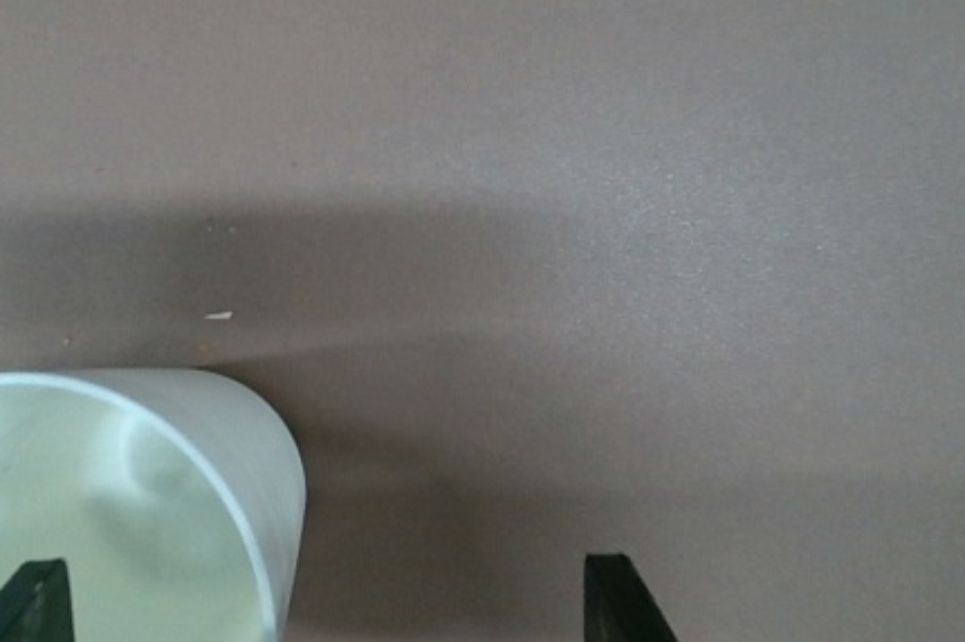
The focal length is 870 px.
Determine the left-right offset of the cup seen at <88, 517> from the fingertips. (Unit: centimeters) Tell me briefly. Should be 6.0 cm to the left.
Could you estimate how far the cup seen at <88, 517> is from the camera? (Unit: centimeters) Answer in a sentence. It's about 20.9 cm away.
